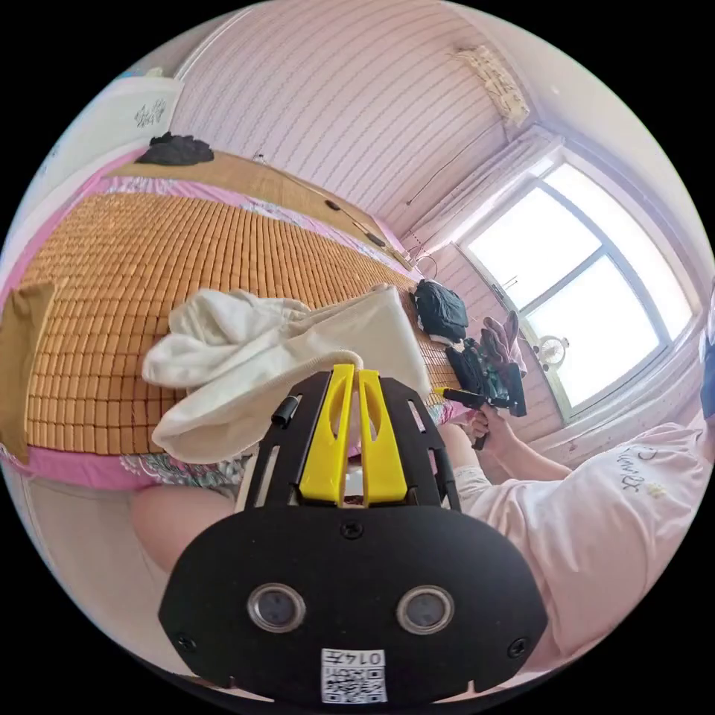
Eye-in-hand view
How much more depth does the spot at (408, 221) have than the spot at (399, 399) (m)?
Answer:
1.875 metres
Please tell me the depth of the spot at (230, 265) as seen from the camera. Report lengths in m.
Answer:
0.431 metres
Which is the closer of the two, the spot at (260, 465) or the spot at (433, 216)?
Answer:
the spot at (260, 465)
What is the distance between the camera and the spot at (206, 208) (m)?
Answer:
0.464 metres
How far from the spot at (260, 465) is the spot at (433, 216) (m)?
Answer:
2.520 metres
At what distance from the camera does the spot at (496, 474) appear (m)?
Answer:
1.592 metres
